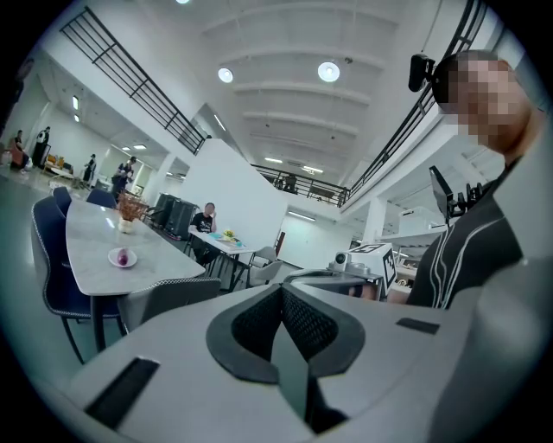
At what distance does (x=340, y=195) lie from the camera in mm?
5189

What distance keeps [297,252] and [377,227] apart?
3784mm

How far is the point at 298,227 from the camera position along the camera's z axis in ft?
18.782

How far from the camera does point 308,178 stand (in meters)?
5.267

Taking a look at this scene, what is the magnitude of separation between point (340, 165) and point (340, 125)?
2.649 m

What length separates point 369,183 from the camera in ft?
7.886

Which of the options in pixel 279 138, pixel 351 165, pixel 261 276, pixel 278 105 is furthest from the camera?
pixel 279 138

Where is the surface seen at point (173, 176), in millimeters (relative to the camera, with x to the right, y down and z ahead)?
(-5996, -2531, 6059)

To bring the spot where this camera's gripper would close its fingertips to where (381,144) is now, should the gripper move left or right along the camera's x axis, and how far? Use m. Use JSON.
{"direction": "right", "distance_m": 3.568}

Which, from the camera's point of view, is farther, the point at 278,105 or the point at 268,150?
the point at 268,150

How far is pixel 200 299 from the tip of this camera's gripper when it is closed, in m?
0.542

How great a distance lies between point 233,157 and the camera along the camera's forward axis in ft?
12.887

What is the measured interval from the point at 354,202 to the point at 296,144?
4.988m

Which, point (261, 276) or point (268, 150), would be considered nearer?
point (261, 276)

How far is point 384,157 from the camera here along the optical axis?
2.442 m

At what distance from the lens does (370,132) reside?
11.961 feet

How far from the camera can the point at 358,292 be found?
135 millimetres

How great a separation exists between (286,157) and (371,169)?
579.1 centimetres

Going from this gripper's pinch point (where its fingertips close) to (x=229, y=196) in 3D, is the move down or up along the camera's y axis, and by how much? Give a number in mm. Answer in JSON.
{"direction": "up", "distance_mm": 736}

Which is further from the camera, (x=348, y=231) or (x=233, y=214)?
(x=348, y=231)

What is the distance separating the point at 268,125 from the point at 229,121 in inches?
76.84

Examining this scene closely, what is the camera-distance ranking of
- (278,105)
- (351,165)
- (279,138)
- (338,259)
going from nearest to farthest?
(338,259), (278,105), (351,165), (279,138)

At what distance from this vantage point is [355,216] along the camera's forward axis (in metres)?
3.720

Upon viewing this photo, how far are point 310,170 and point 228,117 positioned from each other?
5.478 m

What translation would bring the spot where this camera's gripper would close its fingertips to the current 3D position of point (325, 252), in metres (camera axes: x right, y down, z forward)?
(2.000, 1.312, 5.232)

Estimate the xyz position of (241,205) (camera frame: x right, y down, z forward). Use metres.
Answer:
(-1.022, -0.413, 3.521)

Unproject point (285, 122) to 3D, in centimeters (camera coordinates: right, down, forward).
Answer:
(33.9, -469.4, 539.4)
